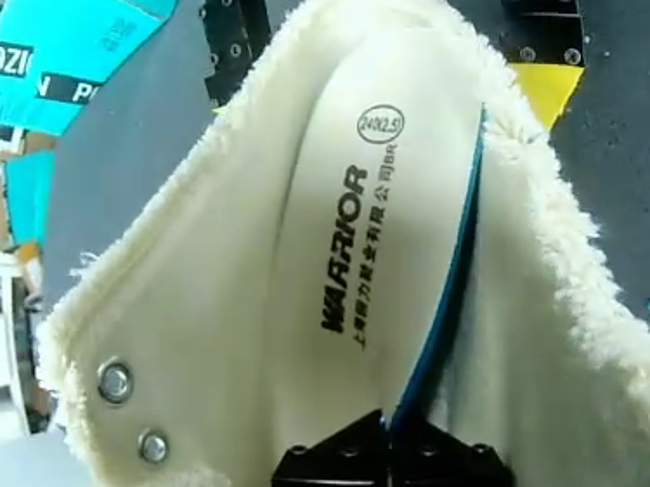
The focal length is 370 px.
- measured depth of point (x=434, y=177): 9.3cm
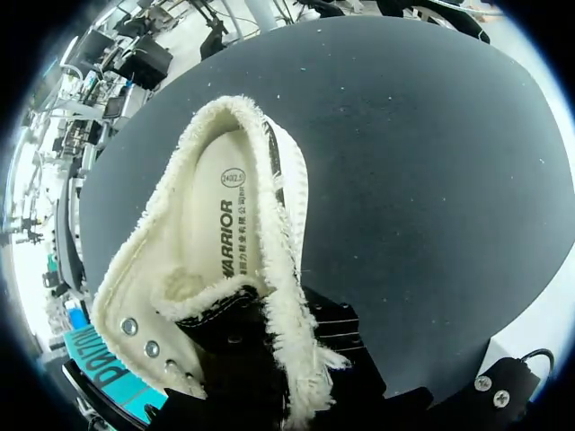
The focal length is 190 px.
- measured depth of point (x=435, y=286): 10.3cm
